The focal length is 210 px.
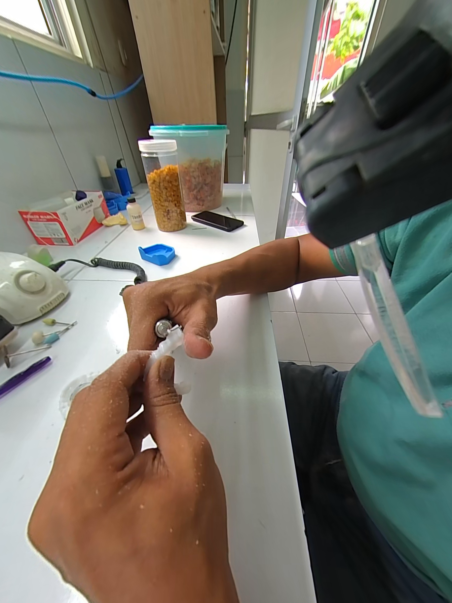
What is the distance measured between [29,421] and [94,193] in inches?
24.94

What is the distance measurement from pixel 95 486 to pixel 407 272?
0.33m

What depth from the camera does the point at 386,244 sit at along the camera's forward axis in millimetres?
261

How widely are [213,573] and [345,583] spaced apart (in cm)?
34.7

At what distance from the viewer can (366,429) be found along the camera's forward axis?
0.29 meters

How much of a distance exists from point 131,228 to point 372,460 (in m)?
0.74

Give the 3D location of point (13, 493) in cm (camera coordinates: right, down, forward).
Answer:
(-18.5, 16.8, 18.2)

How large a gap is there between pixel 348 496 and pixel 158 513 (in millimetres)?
381

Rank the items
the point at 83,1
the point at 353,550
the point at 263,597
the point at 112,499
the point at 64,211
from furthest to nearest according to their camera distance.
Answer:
1. the point at 83,1
2. the point at 64,211
3. the point at 353,550
4. the point at 263,597
5. the point at 112,499

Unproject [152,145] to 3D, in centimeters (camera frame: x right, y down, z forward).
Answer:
(-17.2, -36.4, 48.8)

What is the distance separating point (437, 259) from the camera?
0.21m

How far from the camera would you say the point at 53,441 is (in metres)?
0.21

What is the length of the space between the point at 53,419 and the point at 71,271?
326 millimetres

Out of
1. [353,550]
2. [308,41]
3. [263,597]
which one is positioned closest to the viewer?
[263,597]

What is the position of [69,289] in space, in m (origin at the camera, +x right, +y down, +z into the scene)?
(-0.301, -0.023, 0.402)

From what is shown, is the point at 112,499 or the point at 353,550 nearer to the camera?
the point at 112,499

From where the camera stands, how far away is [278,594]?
0.14 m

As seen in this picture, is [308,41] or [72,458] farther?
[308,41]

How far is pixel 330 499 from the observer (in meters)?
0.35

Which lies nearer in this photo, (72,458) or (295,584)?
(72,458)

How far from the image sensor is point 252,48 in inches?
61.09

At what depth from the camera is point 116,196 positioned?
2.495ft

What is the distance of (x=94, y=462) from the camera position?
0.09 m
